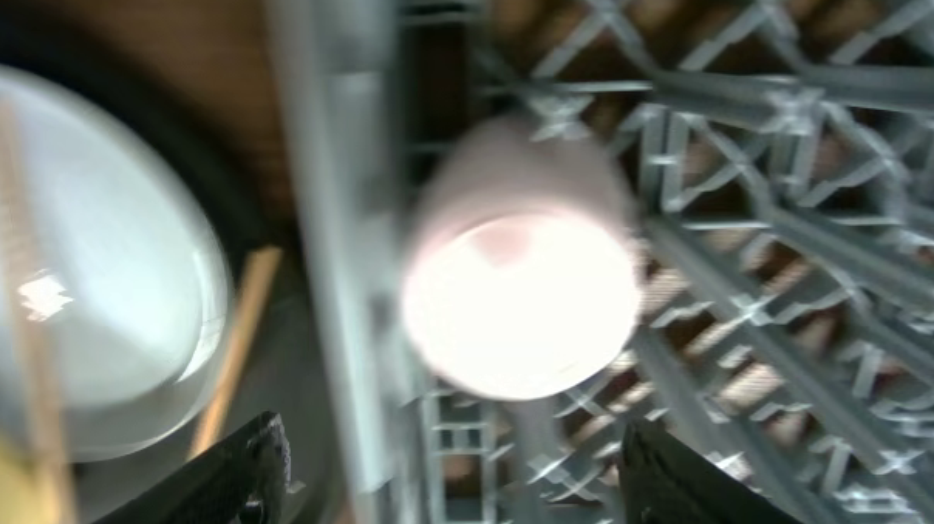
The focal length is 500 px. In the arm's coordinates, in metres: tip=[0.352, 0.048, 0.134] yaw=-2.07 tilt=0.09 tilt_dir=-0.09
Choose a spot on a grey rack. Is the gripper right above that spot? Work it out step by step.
Grey rack: pixel (800, 274)
Spot straight below the gripper: (455, 347)
Error right in the picture ≈ 0.149 m
Error up in the picture ≈ -0.016 m (measured in the arm's xy plane; from this camera angle, the point appears above the landing spot)
Picture right, in the arm's axes = (cos(yaw), sin(yaw)) = (cos(-2.07), sin(-2.07)) = (-0.479, -0.878)
Picture up, in the arm's axes = (-sin(yaw), cos(yaw)) = (0.878, -0.479)
Move = error right × picture right + error up × picture up = 0.149 × (-0.479, -0.878) + (-0.016) × (0.878, -0.479) = (-0.085, -0.123) m
New position = tip + move = (0.352, 0.048) + (-0.085, -0.123) = (0.267, -0.075) m
Length of the move = √((-0.085)² + (-0.123)²) = 0.150 m
Lined up (within 0.02 m)? 0.150 ≥ 0.02, so no
